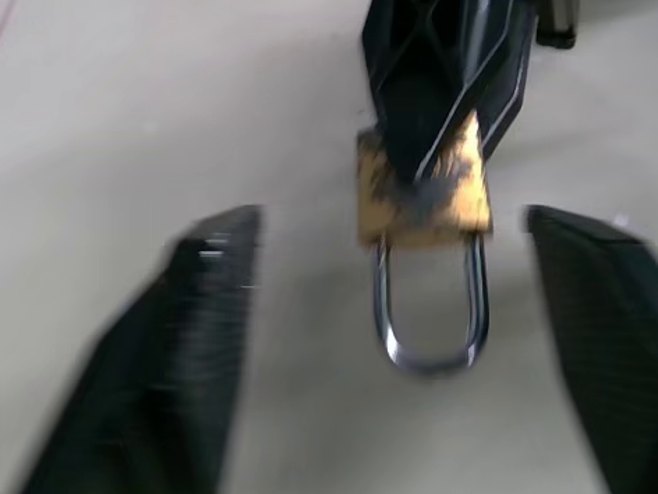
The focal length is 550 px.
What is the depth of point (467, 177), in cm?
9.5
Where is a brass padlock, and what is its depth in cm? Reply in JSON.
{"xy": [441, 210], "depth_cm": 9.5}
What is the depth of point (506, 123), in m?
0.108
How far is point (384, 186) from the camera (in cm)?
9.9
